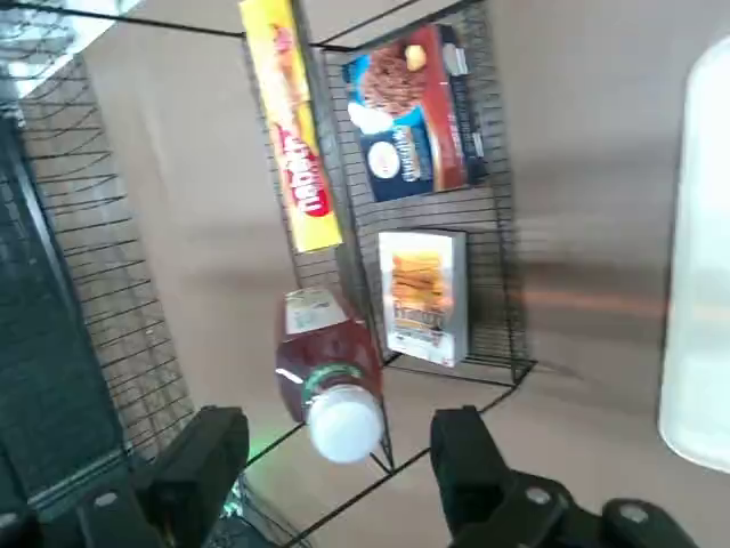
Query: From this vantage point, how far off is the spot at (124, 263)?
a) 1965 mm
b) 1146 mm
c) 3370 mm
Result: b
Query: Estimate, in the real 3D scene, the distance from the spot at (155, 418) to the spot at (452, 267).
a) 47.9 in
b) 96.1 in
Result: a
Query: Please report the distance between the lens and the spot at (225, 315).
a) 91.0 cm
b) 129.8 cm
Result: a
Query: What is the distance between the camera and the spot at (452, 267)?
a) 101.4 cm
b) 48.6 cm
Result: b
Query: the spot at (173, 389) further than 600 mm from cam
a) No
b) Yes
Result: b
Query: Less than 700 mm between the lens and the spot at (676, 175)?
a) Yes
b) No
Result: a
